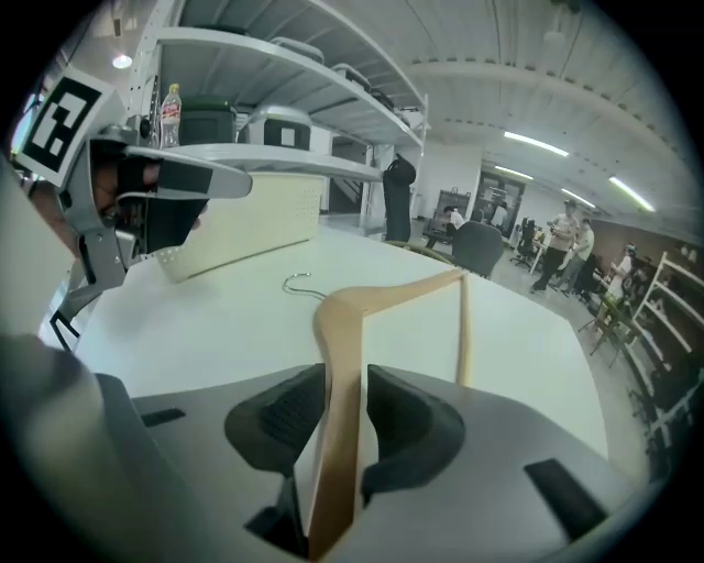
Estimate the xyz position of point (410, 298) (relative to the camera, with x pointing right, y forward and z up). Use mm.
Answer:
(79, 207, -19)

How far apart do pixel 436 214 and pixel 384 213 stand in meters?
3.074

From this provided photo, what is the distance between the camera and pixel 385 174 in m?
0.862

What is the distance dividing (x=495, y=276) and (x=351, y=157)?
177.38 inches

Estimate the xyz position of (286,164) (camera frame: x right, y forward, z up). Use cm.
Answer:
(-26.1, 58.3, 49.8)

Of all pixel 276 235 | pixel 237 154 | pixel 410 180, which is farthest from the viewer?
pixel 410 180

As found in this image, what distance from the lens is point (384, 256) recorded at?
0.336 metres

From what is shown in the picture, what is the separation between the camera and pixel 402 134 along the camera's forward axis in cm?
104.8

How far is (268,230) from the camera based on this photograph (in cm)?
29.5

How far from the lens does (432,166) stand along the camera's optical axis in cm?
361.9

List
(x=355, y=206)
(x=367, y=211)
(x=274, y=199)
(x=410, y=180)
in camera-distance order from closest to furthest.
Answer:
(x=274, y=199) < (x=410, y=180) < (x=367, y=211) < (x=355, y=206)

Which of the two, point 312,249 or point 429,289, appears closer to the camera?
point 429,289

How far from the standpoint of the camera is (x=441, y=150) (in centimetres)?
330.0

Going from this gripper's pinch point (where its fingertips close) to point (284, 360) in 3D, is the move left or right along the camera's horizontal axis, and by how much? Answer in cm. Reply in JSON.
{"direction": "left", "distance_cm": 4.9}

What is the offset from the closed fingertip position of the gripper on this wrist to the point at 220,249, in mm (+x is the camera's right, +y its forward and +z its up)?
(-207, 128, 111)

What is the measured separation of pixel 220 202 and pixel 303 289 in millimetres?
190

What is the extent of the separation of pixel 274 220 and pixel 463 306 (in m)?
0.350

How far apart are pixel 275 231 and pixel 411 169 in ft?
3.565

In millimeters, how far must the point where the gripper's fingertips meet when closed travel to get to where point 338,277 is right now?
154

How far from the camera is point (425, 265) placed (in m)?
0.317

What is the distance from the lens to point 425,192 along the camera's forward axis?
4.067 metres

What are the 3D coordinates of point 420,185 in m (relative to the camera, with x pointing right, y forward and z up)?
(1.980, 4.028, 2.740)

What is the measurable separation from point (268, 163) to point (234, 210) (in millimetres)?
475

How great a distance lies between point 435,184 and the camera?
3.828m

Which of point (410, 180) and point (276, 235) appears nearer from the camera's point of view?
point (276, 235)

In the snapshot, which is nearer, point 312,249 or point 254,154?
point 312,249
